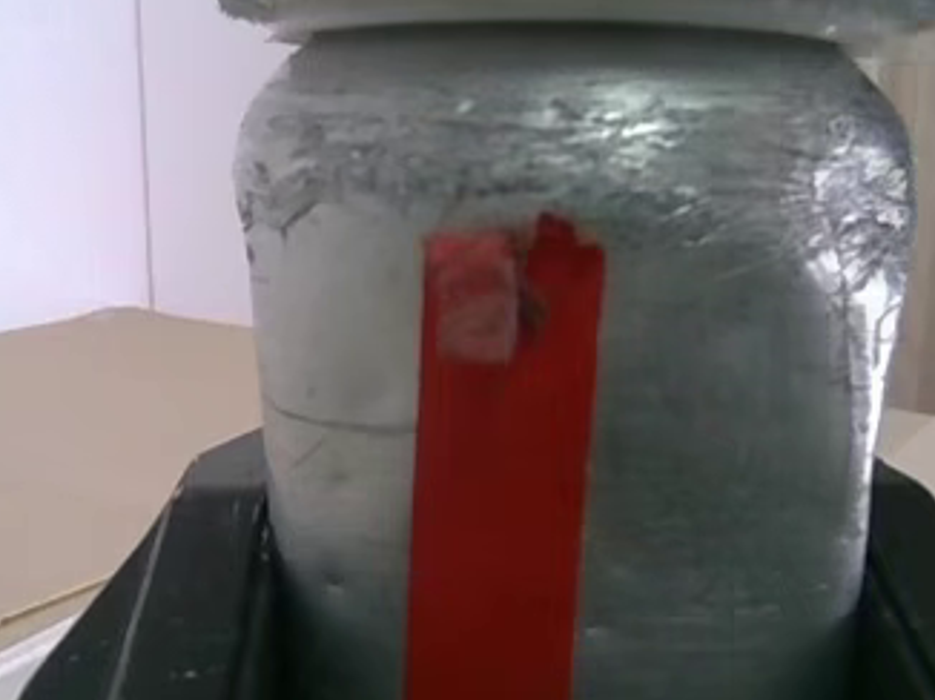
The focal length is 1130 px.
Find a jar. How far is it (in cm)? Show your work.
Location: (572, 646)
Opposite edges: (265, 430), (873, 430)
Apparent size = 873 − 265 = 608 px
True size ≈ 3.6 cm
Distance from the camera = focal length × true size ÷ apparent size = 1130 × 3.6 ÷ 608 = 6.7 cm
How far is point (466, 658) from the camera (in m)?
0.063
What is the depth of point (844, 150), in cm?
6.3
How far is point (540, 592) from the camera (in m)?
0.063
